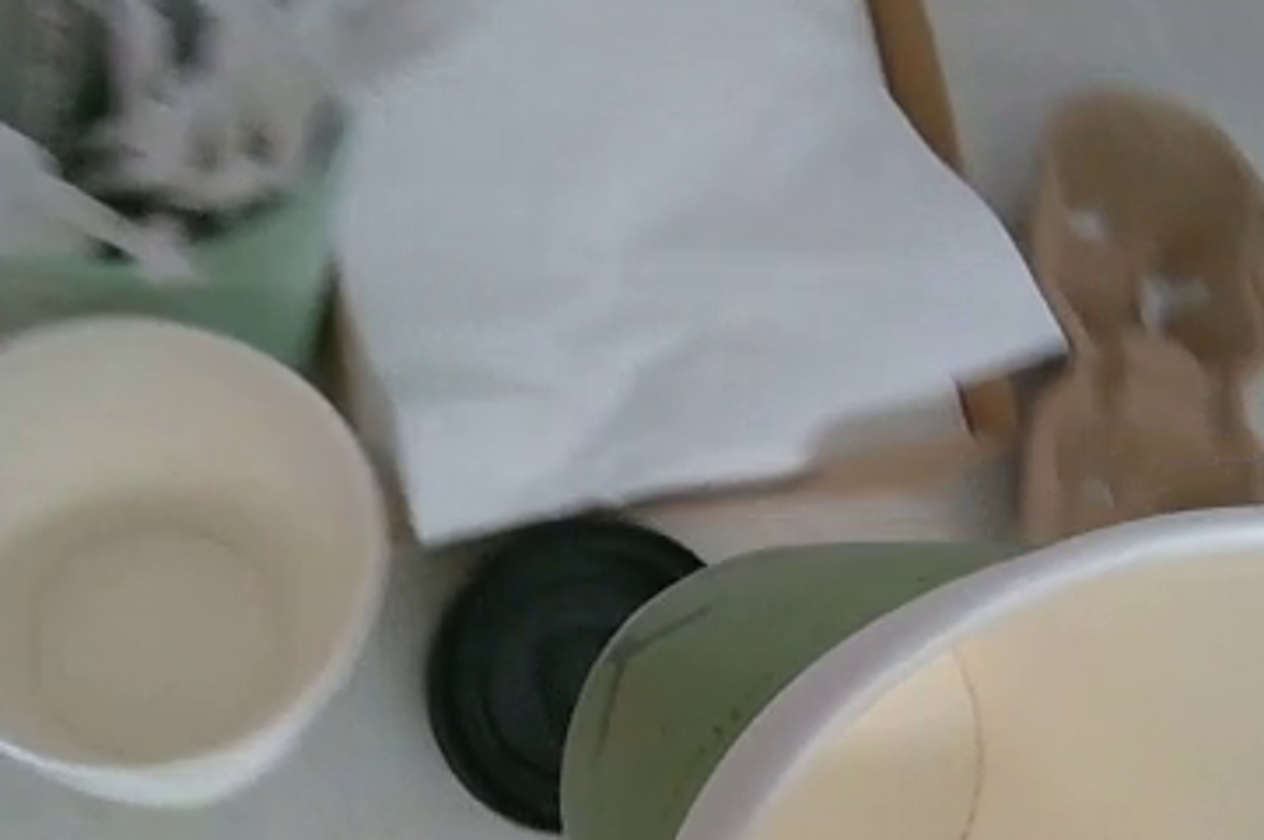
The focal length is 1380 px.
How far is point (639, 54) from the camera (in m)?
0.445
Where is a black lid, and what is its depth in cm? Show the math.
Position in the image: (537, 614)
Opposite edges: (467, 784), (609, 523)
Size in pixels = sqrt((609 - 467)^2 + (784 - 523)^2) = 297 px
Actual size ≈ 8.6 cm
Depth = focal length * actual size / size in pixels = 1380 * 8.6 / 297 = 40.0 cm
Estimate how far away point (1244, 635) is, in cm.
13.2
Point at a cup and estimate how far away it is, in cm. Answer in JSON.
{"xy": [124, 523], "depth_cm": 34.3}
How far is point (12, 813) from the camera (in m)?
0.379
